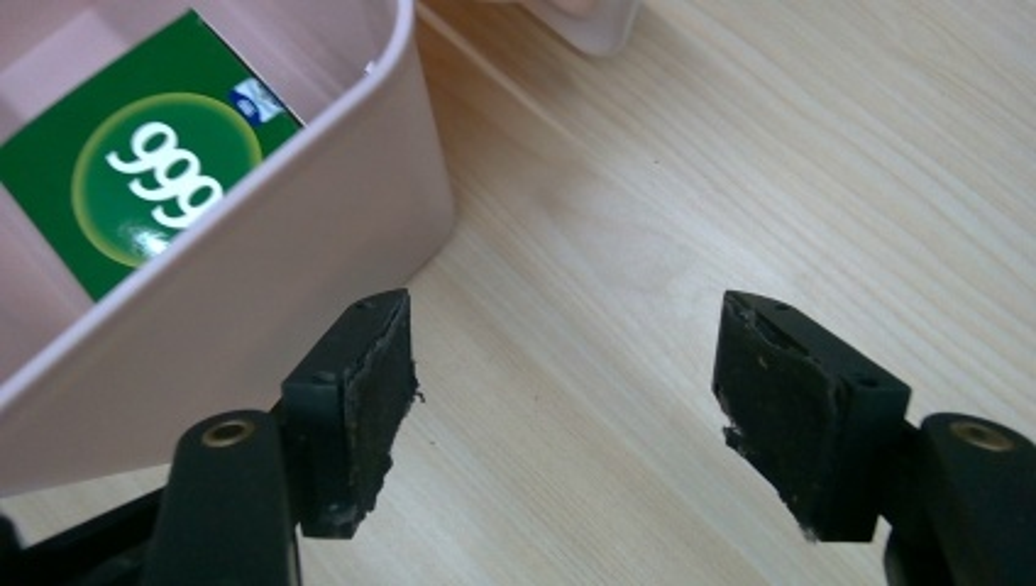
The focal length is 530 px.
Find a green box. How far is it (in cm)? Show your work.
Position in the image: (130, 157)
Endpoints: (39, 231), (247, 68)
Span in the image = √((247 − 39)² + (231 − 68)²) = 264 px
Actual span ≈ 7.4 cm
Distance from the camera = focal length × actual span ÷ span in the image = 530 × 7.4 ÷ 264 = 14.9 cm
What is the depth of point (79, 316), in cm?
22.1
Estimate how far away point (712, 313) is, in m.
0.222
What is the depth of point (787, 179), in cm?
23.4
